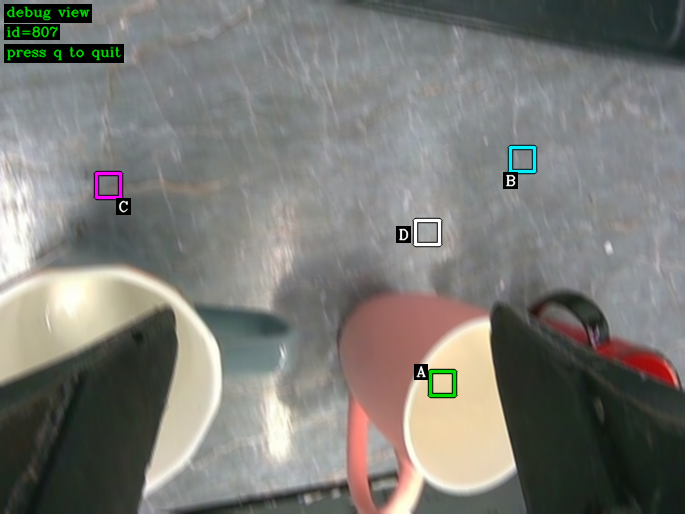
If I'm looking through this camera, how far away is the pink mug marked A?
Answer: Looks like 12 inches.
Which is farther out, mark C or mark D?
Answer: I think mark D.
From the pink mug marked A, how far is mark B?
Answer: Best guess: 6 inches.
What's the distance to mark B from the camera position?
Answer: I'd say 14 inches.
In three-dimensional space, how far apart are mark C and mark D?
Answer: It comes to 7 inches.
